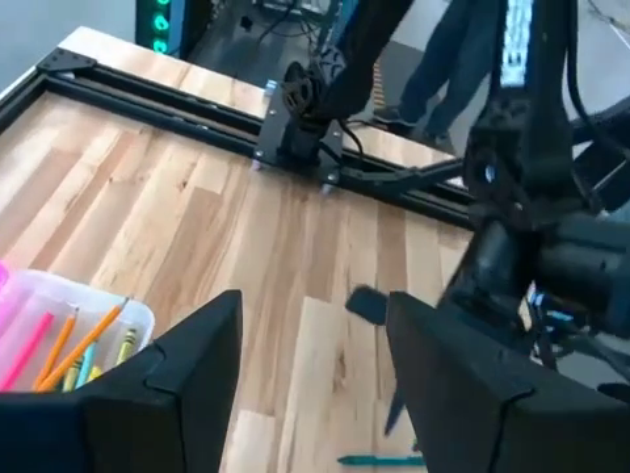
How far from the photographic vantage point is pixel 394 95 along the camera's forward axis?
2826mm

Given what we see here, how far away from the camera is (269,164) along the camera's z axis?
60.4cm

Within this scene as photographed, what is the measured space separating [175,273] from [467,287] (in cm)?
29.5

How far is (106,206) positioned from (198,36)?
1.857m

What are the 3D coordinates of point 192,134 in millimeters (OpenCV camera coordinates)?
(-176, -145, 597)

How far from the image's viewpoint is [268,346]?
439 millimetres

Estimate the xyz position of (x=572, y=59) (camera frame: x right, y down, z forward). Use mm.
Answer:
(190, -130, 328)

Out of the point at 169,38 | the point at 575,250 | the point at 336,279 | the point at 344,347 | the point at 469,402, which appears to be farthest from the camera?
the point at 169,38

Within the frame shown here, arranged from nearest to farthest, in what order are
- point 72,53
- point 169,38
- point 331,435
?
point 331,435, point 72,53, point 169,38

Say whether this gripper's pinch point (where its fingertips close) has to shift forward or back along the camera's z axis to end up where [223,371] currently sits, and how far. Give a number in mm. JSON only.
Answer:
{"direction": "back", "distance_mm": 27}

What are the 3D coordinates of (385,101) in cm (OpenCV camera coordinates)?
(43.6, -84.7, 272.2)

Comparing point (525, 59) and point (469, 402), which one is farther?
point (525, 59)

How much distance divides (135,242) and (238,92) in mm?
352

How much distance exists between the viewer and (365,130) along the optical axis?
2.448 feet

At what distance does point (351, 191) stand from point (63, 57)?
46.2cm

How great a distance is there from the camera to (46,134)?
1.685 ft

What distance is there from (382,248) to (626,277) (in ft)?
1.083

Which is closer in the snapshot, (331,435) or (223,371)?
(223,371)

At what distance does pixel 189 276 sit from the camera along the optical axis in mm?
459

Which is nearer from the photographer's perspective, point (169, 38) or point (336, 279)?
point (336, 279)

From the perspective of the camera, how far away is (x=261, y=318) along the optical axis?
45.7 cm

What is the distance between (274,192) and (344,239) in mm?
116

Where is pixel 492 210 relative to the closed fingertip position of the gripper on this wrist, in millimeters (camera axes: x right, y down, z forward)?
(136, -40, 232)

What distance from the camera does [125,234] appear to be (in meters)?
0.463

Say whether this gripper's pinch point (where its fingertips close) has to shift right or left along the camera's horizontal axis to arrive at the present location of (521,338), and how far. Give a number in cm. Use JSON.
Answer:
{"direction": "right", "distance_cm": 13.4}

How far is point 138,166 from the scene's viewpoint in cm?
53.3

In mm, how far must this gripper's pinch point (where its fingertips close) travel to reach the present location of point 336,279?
420
